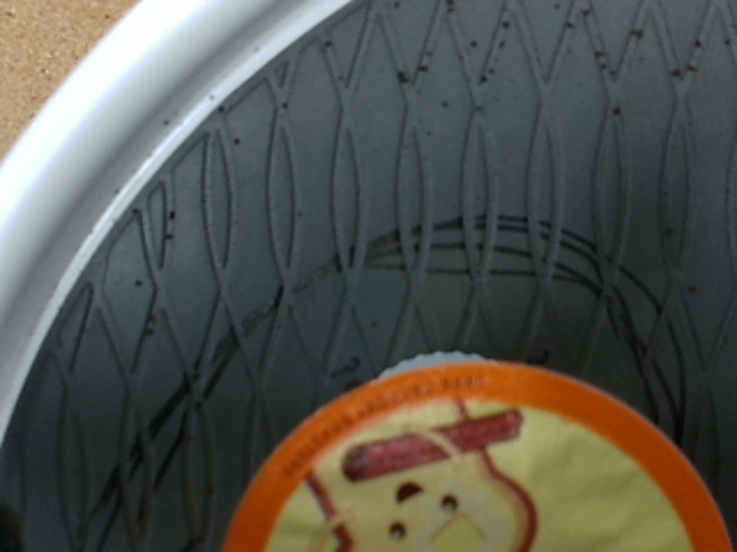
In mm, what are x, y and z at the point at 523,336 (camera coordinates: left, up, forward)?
(-22, -10, 110)

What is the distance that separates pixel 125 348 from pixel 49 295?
0.046ft

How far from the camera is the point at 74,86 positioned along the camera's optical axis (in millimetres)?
99

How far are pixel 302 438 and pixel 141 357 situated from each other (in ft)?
0.18

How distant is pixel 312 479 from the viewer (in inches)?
2.64

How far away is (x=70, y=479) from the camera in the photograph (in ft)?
0.38

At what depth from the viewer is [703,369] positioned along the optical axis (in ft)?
0.36

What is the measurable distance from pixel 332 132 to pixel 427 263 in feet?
0.08

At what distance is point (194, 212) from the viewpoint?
0.11 metres

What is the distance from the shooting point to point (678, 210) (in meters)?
0.11

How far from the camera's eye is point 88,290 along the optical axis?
0.367 ft

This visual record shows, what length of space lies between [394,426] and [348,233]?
4.8 cm

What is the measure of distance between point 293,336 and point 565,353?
0.04m

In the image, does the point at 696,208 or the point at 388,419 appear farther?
the point at 696,208

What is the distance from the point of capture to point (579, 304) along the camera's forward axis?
0.357 ft

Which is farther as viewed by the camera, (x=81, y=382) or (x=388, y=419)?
(x=81, y=382)

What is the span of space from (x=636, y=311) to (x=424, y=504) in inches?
2.25

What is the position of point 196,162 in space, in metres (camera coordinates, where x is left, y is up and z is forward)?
(0.028, 0.017, 0.109)

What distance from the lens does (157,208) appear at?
11.0 centimetres

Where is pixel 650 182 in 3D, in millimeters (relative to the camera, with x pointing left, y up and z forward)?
(-41, 14, 107)
